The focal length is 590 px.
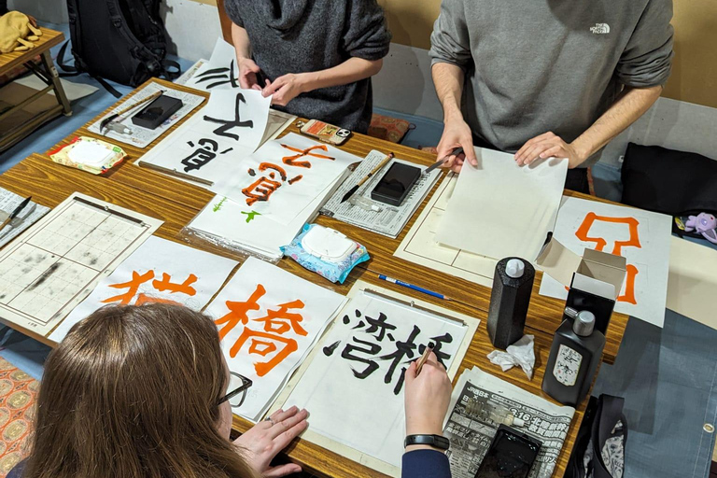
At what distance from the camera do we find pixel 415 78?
284 centimetres

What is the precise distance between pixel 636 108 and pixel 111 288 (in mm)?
1379

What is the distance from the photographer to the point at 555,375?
1033 mm

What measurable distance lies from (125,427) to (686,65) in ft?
7.73

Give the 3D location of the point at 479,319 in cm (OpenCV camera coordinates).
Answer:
(25, 16, 121)

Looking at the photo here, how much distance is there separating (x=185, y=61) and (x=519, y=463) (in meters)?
3.10

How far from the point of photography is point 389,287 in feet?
4.22

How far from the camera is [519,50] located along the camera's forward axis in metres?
1.56

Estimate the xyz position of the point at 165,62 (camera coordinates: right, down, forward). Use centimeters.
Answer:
(-107, -98, 328)

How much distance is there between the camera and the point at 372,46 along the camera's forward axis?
1.86 metres

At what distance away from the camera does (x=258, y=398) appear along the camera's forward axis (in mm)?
1094

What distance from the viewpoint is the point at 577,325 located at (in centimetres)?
94

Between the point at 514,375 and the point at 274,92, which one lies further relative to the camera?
the point at 274,92

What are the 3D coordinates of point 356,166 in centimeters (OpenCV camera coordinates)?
(-1, -19, 158)

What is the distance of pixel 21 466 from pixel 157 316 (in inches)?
19.2

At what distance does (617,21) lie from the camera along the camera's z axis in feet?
4.63

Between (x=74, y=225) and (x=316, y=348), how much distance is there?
0.72 m

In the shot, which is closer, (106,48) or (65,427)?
(65,427)

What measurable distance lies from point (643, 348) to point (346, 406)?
127cm

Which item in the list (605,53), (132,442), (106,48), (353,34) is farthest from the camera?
(106,48)

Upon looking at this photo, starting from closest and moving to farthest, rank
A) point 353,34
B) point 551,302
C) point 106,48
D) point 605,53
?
point 551,302
point 605,53
point 353,34
point 106,48

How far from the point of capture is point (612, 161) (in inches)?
103

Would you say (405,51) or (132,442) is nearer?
(132,442)
